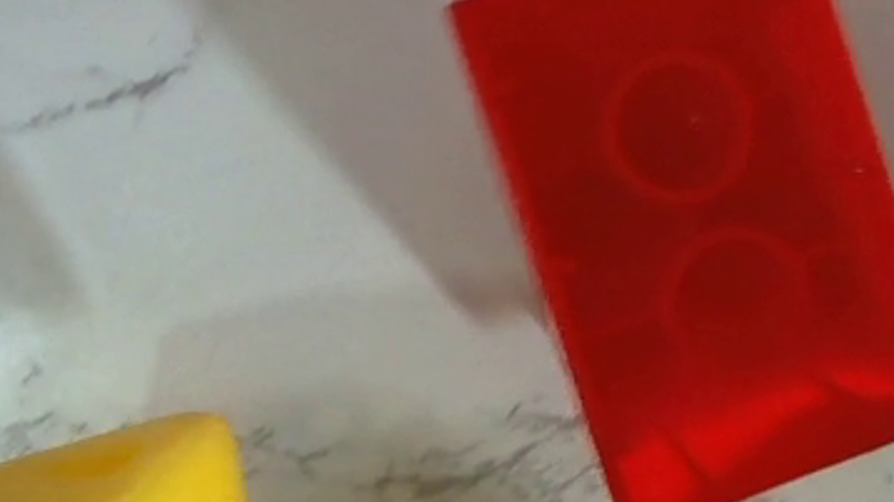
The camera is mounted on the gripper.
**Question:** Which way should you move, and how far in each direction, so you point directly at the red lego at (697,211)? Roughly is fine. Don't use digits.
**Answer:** Right zero inches / up one inch.

